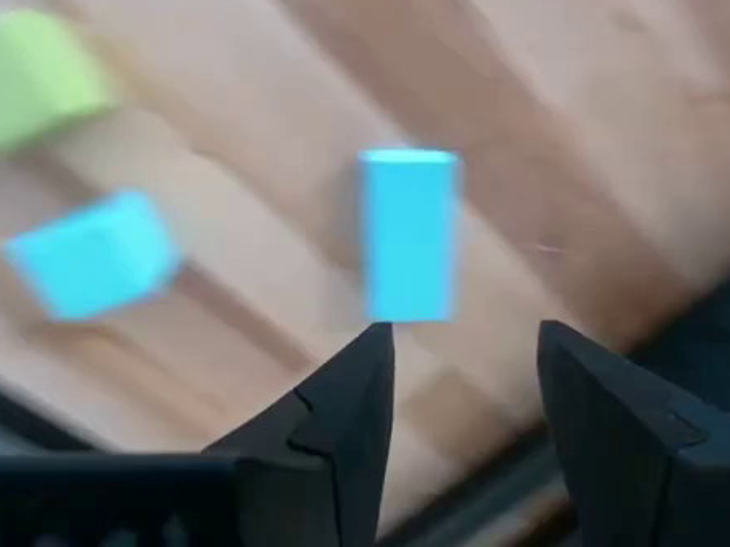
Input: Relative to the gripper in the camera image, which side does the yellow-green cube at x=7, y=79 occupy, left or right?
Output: Left.
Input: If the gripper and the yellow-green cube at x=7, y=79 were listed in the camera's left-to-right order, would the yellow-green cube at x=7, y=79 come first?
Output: Yes.
